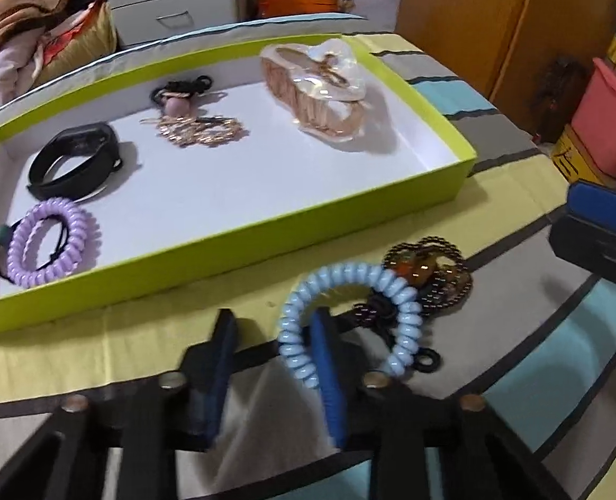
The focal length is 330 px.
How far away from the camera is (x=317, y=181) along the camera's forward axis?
0.17 meters

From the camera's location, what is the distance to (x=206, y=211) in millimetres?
149

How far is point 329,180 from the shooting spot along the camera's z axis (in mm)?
166

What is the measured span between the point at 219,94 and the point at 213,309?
0.15m

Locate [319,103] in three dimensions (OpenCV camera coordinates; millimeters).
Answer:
(7, -75, 156)

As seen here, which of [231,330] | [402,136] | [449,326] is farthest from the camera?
[402,136]

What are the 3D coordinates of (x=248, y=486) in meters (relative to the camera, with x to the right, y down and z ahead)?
(-0.018, 0.086, 0.093)

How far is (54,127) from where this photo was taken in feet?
0.54

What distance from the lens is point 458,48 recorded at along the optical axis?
683 millimetres

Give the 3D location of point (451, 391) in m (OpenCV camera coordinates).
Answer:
(0.060, 0.059, 0.117)

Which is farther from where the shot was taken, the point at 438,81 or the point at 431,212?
the point at 438,81

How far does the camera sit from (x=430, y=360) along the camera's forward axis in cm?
12.3

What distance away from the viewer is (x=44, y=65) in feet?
1.61

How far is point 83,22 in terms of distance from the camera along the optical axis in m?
0.58

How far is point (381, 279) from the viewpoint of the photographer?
0.12 m

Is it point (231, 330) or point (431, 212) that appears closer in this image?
point (231, 330)

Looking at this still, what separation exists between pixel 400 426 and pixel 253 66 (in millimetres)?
229

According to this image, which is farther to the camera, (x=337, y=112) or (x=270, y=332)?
(x=337, y=112)

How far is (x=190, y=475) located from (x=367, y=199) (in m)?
0.13

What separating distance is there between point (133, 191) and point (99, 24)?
36.47 inches

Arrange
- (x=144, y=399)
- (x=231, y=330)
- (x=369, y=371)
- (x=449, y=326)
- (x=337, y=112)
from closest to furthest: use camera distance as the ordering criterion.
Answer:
(x=144, y=399), (x=369, y=371), (x=231, y=330), (x=449, y=326), (x=337, y=112)

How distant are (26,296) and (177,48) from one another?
0.870 feet

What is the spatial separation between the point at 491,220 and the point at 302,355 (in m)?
0.13
